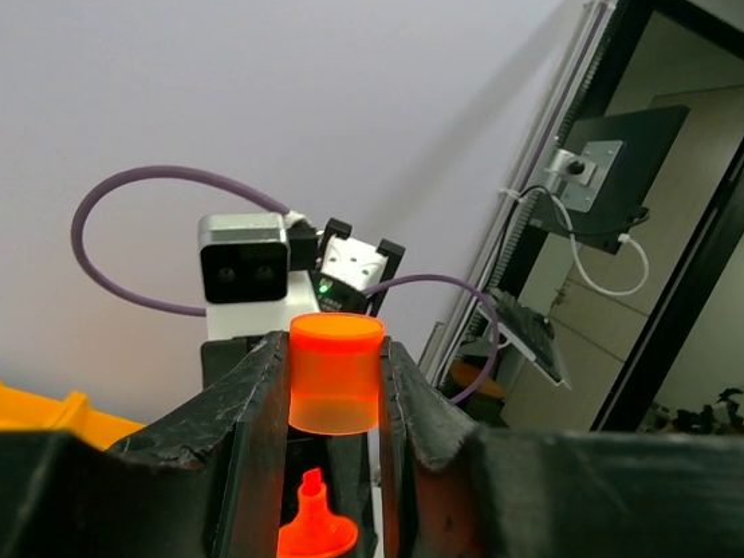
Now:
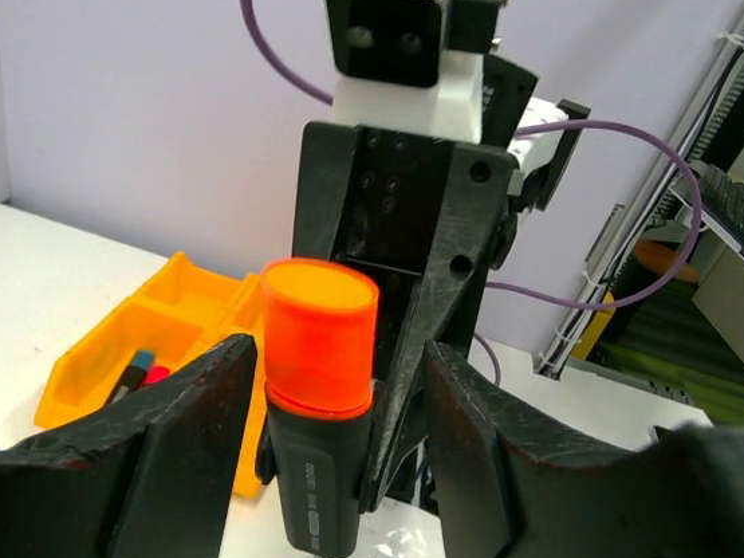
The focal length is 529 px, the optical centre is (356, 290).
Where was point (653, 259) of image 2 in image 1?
[465, 378]
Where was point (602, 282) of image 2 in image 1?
hidden
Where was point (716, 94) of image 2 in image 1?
[503, 236]
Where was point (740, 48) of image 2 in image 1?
[516, 201]
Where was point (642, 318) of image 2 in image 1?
hidden
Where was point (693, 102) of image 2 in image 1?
[488, 239]
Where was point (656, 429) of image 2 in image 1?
hidden
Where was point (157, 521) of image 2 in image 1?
on the gripper
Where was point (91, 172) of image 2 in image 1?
out of view
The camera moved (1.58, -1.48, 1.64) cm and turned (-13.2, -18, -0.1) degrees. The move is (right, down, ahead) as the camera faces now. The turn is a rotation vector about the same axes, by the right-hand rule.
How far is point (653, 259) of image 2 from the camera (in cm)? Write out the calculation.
In image 1: (465, 378)
Lens distortion: small
Corrected for the turn = (465, 378) rotated by (13.2, 18, 0.1) degrees = (655, 258)
Disparity in x = 655 - 653 = 2 px, too small to triangulate
Depth by eye: about 238.0 cm
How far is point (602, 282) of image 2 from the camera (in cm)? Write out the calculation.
In image 1: hidden, so can't triangulate
Depth by eye: about 81.5 cm
